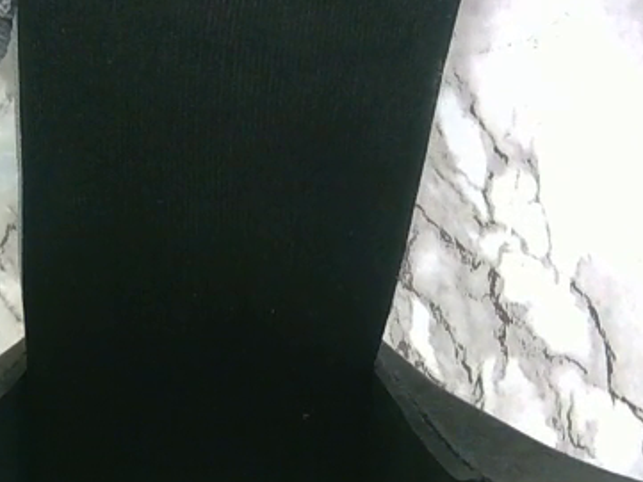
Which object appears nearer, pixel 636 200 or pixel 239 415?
pixel 239 415

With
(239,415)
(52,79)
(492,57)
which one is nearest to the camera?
(52,79)

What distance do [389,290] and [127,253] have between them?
0.042m

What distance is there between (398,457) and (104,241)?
0.054 m

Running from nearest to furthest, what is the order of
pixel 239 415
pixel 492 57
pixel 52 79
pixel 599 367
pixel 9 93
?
pixel 52 79 → pixel 239 415 → pixel 9 93 → pixel 492 57 → pixel 599 367

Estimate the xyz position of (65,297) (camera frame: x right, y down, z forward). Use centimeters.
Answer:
(-4.0, 0.9, 10.4)

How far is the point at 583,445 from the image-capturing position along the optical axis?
0.198m

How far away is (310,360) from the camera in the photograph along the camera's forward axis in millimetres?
114

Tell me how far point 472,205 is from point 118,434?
10.2 cm

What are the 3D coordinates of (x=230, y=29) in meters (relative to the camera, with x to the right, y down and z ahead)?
(-0.013, -0.029, 0.095)

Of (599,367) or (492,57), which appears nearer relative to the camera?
(492,57)

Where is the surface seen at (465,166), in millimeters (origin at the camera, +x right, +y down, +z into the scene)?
(34, -18, 172)

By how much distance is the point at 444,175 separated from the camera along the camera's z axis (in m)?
0.171

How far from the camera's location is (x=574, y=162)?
177 millimetres

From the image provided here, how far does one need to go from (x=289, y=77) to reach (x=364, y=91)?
11 millimetres

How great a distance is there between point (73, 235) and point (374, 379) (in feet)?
0.177

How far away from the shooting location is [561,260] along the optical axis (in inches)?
7.20

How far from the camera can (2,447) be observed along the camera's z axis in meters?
0.103

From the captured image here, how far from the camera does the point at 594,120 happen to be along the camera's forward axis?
17.6 centimetres

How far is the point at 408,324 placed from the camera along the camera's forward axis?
178 millimetres

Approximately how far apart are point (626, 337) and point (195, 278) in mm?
132

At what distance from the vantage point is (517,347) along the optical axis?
186mm

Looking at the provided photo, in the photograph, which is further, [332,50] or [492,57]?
[492,57]
